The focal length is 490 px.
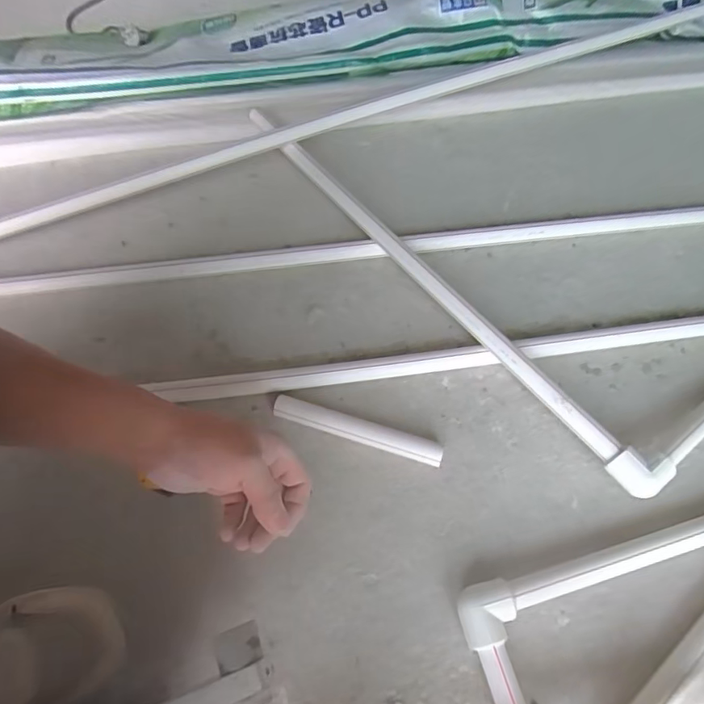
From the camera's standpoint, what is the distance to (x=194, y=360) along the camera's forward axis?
24.58 inches

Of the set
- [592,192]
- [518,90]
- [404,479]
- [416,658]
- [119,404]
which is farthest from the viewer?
[518,90]

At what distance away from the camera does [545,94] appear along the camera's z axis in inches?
33.11

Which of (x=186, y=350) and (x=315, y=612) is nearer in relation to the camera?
(x=315, y=612)

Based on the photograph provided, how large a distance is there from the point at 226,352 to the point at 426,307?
26.7 cm

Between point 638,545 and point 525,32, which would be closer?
point 638,545

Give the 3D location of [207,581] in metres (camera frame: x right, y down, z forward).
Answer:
(-0.142, 0.227, 0.489)

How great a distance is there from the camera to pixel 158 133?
32.55 inches

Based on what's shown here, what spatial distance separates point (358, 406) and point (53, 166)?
67.2 centimetres

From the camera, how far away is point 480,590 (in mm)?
458

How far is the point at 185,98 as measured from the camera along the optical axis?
853 millimetres

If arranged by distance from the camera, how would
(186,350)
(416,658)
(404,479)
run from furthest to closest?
(186,350)
(404,479)
(416,658)

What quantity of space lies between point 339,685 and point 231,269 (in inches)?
19.97

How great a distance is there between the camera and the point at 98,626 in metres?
0.437

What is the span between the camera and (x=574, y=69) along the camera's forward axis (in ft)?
2.727

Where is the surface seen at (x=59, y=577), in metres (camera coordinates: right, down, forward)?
(-0.289, 0.223, 0.492)

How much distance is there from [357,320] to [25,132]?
65.9cm

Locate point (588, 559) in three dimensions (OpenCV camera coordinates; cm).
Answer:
(22.8, 20.0, 46.9)

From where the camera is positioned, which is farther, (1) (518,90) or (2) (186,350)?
(1) (518,90)

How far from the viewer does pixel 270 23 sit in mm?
913

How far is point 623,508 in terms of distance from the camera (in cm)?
51.5

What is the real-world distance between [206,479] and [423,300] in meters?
0.385

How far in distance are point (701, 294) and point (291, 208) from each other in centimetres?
58.3
